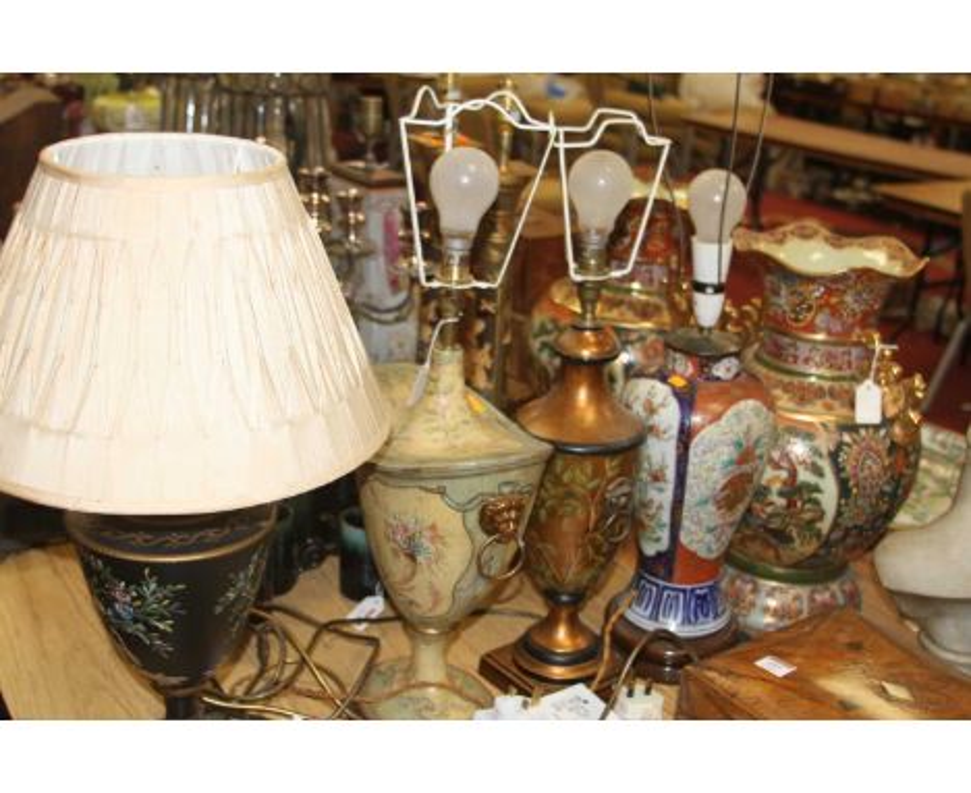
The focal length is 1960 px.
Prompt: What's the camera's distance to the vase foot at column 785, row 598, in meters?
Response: 2.08 m

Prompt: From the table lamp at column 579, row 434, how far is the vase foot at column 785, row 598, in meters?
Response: 0.35 m

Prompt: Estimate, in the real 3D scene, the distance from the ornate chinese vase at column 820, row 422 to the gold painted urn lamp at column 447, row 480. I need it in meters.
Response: 0.43 m

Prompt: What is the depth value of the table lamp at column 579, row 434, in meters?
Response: 1.89 m

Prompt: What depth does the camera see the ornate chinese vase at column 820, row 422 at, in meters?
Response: 2.00 m

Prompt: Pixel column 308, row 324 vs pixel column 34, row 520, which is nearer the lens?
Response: Pixel column 308, row 324

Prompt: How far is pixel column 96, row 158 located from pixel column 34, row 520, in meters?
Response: 0.71 m

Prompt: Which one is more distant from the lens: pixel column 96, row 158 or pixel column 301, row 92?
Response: Pixel column 301, row 92

